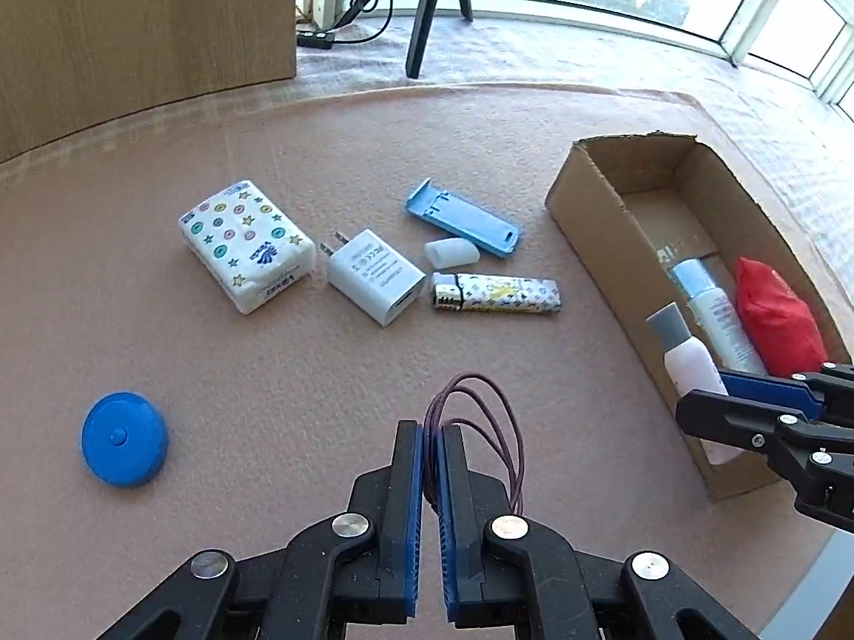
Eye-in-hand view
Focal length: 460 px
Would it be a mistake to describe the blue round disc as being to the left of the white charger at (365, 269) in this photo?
no
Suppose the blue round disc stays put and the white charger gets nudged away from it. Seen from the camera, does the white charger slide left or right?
right
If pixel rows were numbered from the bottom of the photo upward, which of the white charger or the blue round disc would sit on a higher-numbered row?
the white charger
